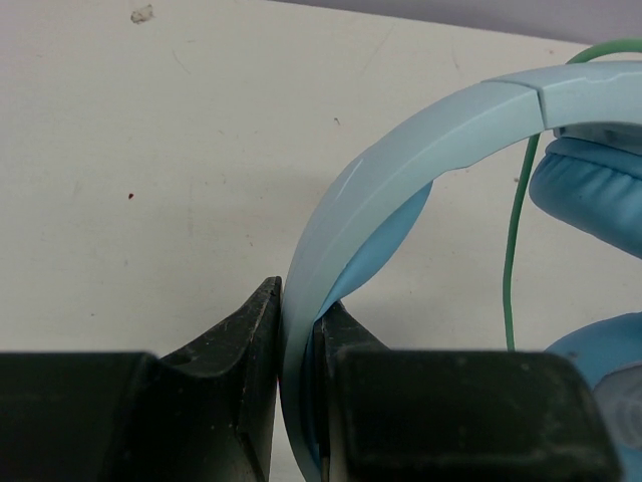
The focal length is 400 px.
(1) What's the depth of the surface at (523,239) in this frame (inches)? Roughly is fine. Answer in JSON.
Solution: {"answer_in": 16}
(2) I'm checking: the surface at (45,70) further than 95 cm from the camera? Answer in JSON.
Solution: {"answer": false}
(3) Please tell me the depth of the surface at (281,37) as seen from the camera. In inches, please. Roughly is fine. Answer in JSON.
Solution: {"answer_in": 18}
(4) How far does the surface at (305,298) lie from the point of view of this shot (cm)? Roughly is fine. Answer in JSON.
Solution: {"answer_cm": 10}
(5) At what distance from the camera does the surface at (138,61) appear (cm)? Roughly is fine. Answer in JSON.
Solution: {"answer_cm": 44}
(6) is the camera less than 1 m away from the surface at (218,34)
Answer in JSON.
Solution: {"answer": true}
